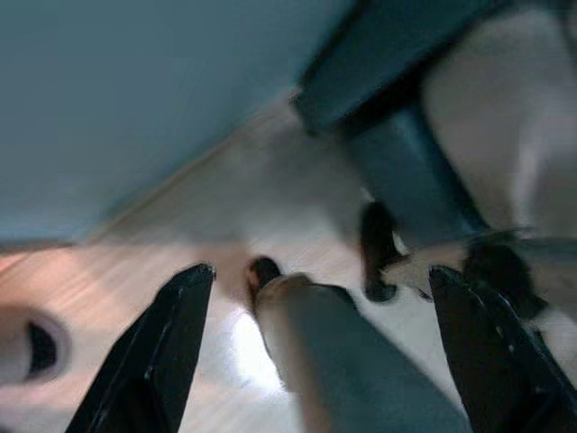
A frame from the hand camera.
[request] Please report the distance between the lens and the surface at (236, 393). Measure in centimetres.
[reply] 63.0 centimetres
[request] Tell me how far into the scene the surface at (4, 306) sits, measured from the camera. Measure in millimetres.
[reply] 543 millimetres
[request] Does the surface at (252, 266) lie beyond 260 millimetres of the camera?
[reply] Yes
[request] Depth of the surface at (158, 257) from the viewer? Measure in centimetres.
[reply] 60.4 centimetres
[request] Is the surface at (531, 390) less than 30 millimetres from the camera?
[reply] No
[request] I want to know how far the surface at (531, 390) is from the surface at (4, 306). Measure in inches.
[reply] 26.7 inches
